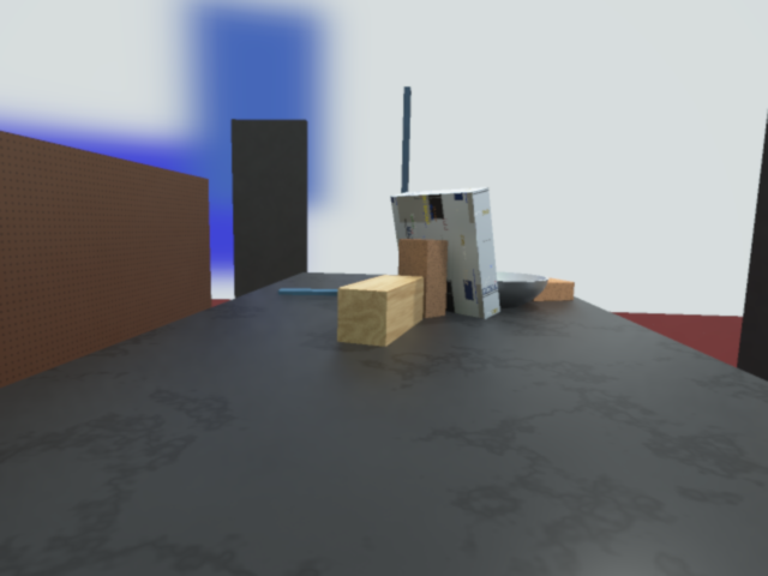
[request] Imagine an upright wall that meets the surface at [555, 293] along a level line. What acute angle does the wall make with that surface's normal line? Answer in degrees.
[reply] Approximately 90 deg
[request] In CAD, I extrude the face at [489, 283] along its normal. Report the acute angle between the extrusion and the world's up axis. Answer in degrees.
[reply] Approximately 90 deg
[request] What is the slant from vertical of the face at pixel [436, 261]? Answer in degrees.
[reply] Approximately 0 deg
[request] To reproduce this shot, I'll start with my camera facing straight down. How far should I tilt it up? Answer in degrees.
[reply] Approximately 83 deg
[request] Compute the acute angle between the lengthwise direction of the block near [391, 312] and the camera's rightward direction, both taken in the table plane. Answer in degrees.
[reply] Approximately 72 deg
